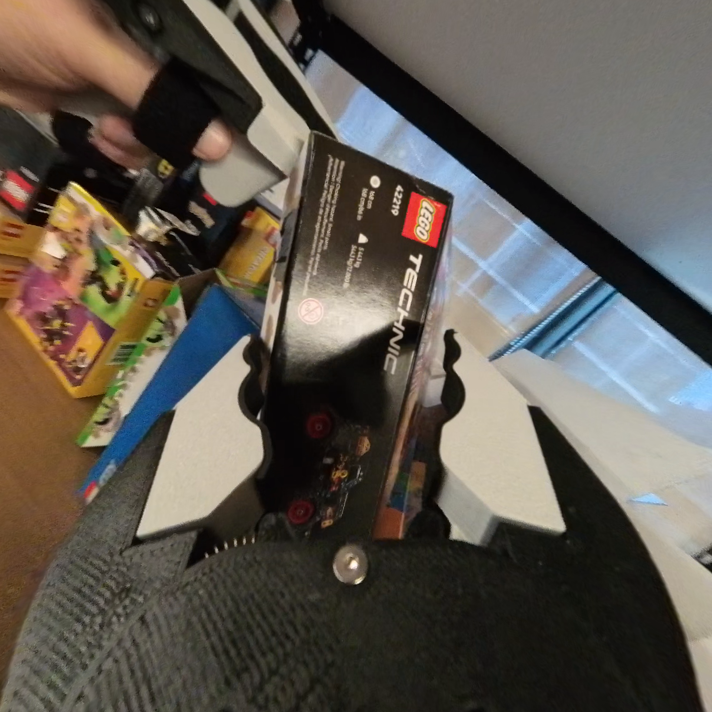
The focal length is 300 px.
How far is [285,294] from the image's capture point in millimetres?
125

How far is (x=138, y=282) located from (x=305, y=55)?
62.2 centimetres

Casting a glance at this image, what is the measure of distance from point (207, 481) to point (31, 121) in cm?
43.5

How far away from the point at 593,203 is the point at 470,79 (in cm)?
26.7

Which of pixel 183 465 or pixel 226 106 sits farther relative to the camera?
pixel 226 106

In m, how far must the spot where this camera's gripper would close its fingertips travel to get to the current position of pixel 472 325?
0.49

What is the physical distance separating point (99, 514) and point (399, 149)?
69.6 cm

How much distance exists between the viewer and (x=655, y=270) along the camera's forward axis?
1.602 feet

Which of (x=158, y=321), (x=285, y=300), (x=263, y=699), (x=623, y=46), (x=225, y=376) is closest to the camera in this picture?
(x=263, y=699)

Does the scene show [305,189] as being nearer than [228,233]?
Yes

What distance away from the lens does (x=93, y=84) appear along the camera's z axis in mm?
119

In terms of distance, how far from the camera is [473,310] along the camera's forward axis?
0.59 meters

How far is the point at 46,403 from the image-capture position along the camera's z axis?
0.29m

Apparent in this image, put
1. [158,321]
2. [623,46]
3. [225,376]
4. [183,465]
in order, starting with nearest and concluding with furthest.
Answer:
[183,465], [225,376], [158,321], [623,46]

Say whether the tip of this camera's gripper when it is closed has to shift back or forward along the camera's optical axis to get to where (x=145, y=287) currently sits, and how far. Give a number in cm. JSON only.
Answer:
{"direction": "forward", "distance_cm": 12.2}

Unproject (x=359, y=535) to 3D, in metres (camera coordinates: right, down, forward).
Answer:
(0.002, 0.095, 0.159)

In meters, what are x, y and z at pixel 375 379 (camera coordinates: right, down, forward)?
(0.009, 0.011, 0.144)

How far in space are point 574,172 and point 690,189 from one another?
147 millimetres

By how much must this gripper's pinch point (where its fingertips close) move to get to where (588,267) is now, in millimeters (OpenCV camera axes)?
(405, -141, 366)

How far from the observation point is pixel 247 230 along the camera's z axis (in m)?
0.38

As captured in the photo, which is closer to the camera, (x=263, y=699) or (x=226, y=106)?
(x=263, y=699)

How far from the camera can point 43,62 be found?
0.11 m

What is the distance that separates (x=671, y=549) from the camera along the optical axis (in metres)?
0.20

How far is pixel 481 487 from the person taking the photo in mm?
66

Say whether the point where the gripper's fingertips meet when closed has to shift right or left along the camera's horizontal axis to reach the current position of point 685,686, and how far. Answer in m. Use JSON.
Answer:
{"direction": "right", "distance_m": 0.047}

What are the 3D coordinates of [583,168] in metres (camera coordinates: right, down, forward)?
(0.325, -0.269, 0.427)

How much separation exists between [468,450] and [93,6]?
0.623 ft
